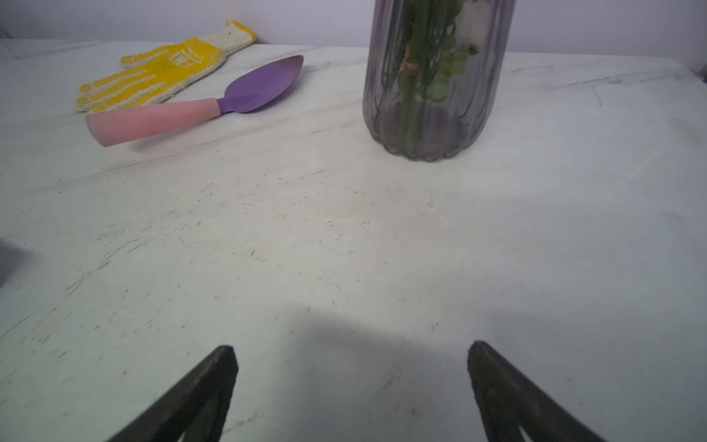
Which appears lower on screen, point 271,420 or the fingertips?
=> Point 271,420 is lower in the picture.
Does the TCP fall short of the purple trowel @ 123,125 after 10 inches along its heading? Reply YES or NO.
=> NO.
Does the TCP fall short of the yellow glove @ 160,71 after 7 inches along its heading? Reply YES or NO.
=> YES.
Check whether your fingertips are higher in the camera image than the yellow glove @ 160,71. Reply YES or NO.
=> NO.
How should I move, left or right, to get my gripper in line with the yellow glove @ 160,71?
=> For the yellow glove @ 160,71, it's left.
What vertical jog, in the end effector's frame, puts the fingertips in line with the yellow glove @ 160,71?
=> The up/down move of the end effector in its own frame that lines it up with the yellow glove @ 160,71 is 0.101 metres up.
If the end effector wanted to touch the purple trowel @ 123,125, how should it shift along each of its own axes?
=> Move the gripper 0.193 metres to the left, 0.058 metres up and 0.156 metres forward.
